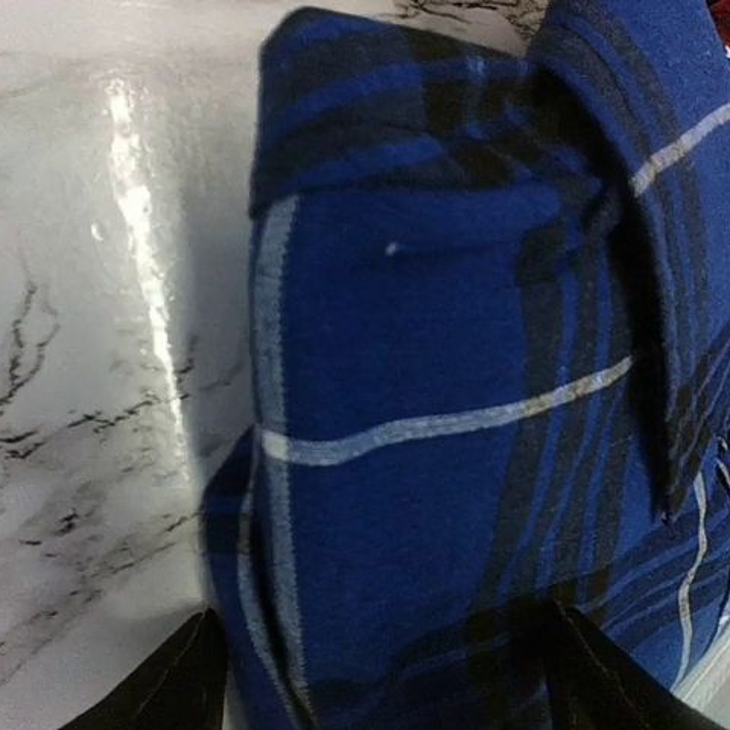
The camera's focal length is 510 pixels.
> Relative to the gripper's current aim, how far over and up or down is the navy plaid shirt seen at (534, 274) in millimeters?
Jog 19 millimetres to the right and 72 millimetres up.
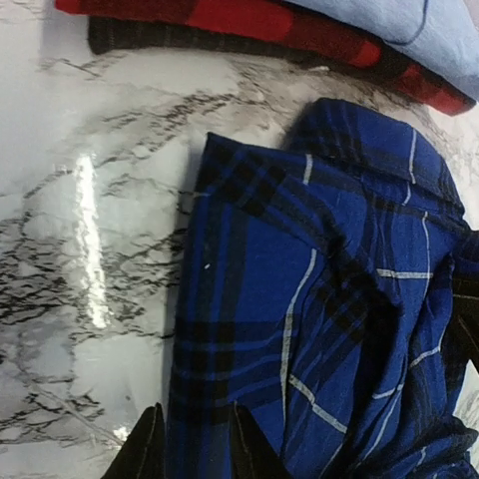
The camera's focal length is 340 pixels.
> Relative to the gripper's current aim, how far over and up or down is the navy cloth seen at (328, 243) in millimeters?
Jog 57 millimetres to the right and 31 millimetres up.
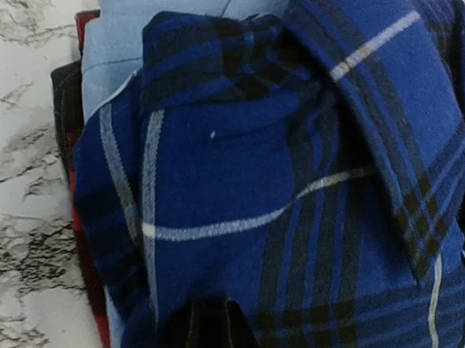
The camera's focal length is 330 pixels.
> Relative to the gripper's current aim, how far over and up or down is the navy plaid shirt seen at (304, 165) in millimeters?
Jog 24 millimetres to the right and 48 millimetres up.
